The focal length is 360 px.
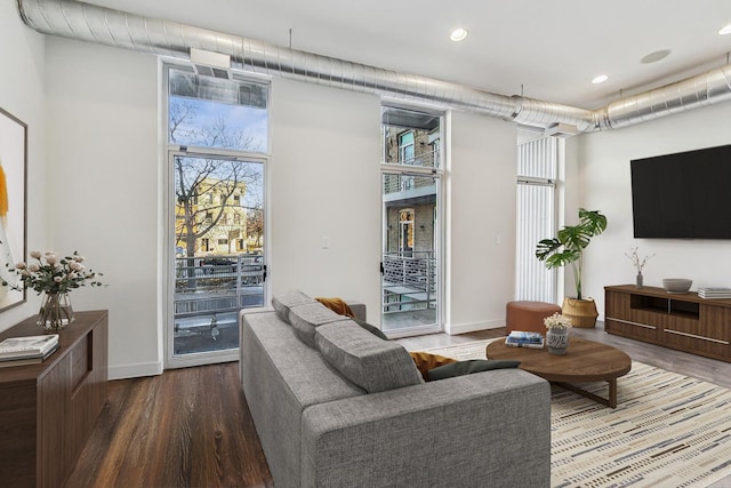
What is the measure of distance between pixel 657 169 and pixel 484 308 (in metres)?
2.89

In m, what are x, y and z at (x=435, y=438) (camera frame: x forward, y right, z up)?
(1.35, 0.27, -0.73)

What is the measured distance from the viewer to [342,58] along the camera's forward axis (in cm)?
392

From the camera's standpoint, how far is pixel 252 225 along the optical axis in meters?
3.99

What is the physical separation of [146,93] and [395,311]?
12.4 feet

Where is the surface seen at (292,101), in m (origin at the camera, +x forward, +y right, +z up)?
(4.00, -0.81, 1.59)

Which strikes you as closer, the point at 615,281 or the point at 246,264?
the point at 246,264

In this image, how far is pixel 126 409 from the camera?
2766mm

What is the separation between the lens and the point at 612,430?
2.44m

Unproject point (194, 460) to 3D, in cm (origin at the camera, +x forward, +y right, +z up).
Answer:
(215, -102, -130)

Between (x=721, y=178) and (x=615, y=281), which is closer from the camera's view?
(x=721, y=178)

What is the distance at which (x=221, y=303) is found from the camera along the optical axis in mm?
3910

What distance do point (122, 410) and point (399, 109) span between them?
170 inches

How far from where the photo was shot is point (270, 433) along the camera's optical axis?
1.84 meters

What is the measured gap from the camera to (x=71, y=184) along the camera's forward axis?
318cm

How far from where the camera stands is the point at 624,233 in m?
5.25

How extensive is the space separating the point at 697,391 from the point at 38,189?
5.75 metres

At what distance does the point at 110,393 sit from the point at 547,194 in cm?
626

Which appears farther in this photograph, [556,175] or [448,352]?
[556,175]

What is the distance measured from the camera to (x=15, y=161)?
8.18 ft

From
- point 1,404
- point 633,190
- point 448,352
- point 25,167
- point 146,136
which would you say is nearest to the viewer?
point 1,404

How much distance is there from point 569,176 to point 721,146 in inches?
72.3

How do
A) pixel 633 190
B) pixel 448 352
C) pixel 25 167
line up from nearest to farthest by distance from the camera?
1. pixel 25 167
2. pixel 448 352
3. pixel 633 190
